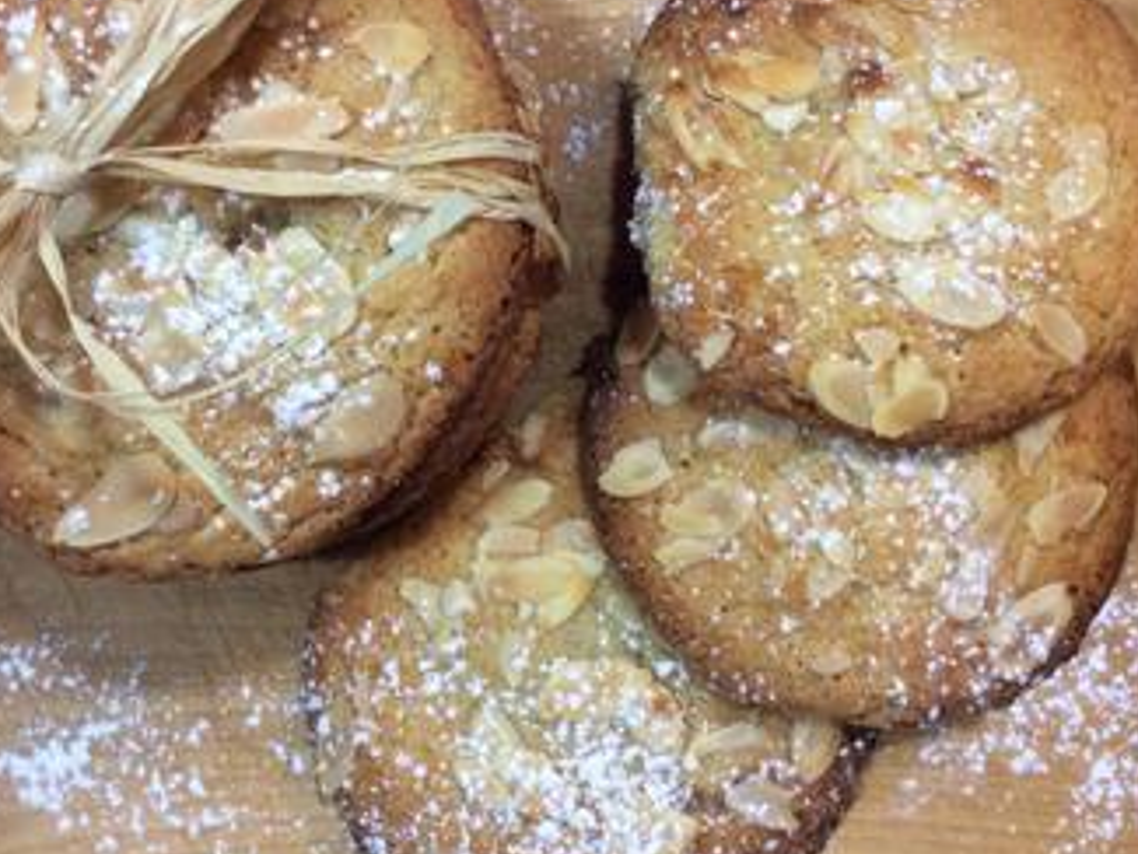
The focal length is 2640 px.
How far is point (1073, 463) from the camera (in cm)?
36.8
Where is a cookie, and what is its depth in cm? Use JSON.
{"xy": [201, 250], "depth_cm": 34.1}
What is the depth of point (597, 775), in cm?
38.5
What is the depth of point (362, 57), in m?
0.343
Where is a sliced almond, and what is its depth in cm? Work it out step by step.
Position in the image: (120, 502)
Edge pixels: (57, 544), (169, 467)
Span in pixels = sqrt((169 - 57)^2 + (544 - 467)^2) = 136 px
Actual span ≈ 1.8 cm
Distance from the camera = focal length * actual span / span in pixels = 2640 * 1.8 / 136 = 34.9 cm
